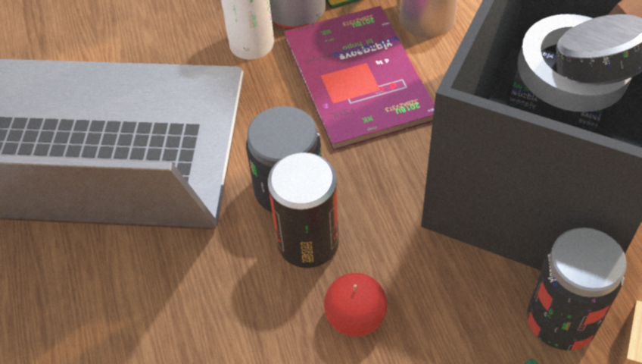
1. how far away is the book at (359, 77) from the camera in this shot
No need to be exact. Don't use digits.
one hundred two centimetres
2. What's the 3D distance the can at (602, 50) to point (9, 198)? No need to be exact. Don't use digits.
fifty-nine centimetres
3. What distance is point (616, 235) from the camera at? No need to be exact. Don't use digits.
seventy-seven centimetres
4. How far is the jar at (576, 288) to the book at (359, 77)? No need to be exact. Don't use digits.
forty-one centimetres
5. How far off is point (616, 235) from the laptop at (119, 128)? No need to be exact. Don't use digits.
fifty-seven centimetres
6. Tell me the distance between the camera and the can at (602, 50). No need to be exact. Don't use digits.
seventy-six centimetres
7. Tell me if the laptop at (119, 128) is beyond 52 centimetres from the camera.
yes
